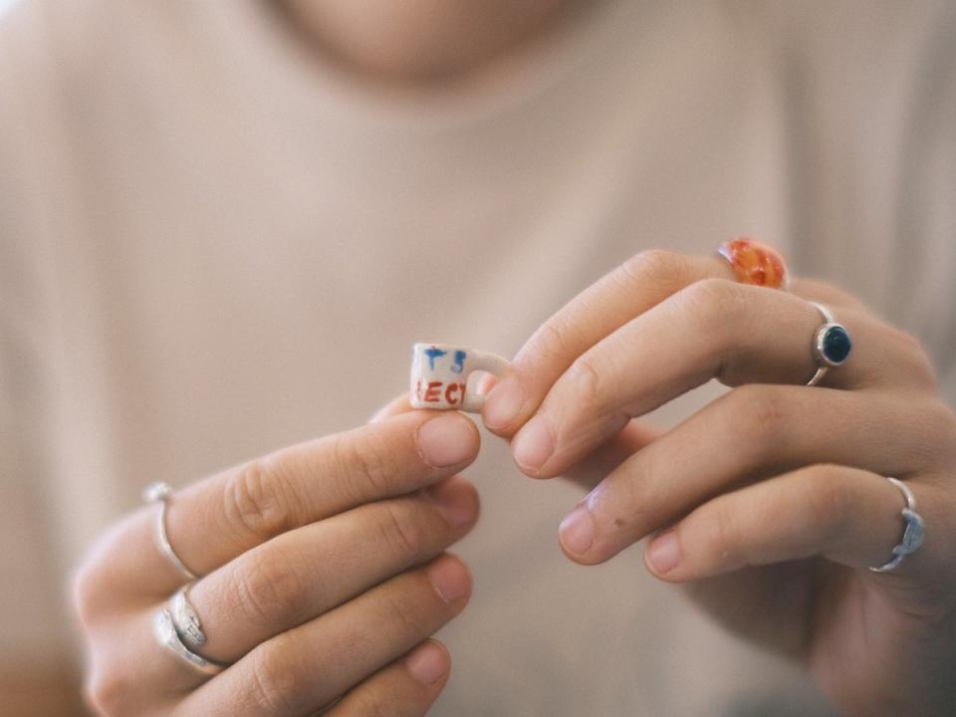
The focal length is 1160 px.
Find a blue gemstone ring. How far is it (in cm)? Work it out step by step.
Pixel: (829, 344)
Endpoints: (819, 382), (832, 312)
Span in the image = sqrt((832 - 819)^2 + (382 - 312)^2) = 71 px
Real span: about 1.5 cm
Depth = focal length * real span / span in the image = 1160 * 1.5 / 71 = 24.5 cm
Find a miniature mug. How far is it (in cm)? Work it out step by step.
Pixel: (449, 375)
Endpoints: (411, 381), (510, 364)
Span in the image = sqrt((510 - 411)^2 + (381 - 364)^2) = 100 px
Real span: about 2.0 cm
Depth = focal length * real span / span in the image = 1160 * 2.0 / 100 = 23.2 cm
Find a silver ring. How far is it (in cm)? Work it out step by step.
Pixel: (161, 537)
Endpoints: (152, 483), (186, 579)
Span in the image = sqrt((186 - 152)^2 + (579 - 483)^2) = 102 px
Real span: about 2.3 cm
Depth = focal length * real span / span in the image = 1160 * 2.3 / 102 = 26.2 cm
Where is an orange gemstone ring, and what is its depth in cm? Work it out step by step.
Pixel: (755, 263)
Endpoints: (721, 244), (786, 280)
Span in the image = sqrt((786 - 721)^2 + (280 - 244)^2) = 74 px
Real span: about 1.6 cm
Depth = focal length * real span / span in the image = 1160 * 1.6 / 74 = 25.1 cm
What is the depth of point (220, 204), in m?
0.341
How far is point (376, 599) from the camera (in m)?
0.243
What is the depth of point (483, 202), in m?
0.335
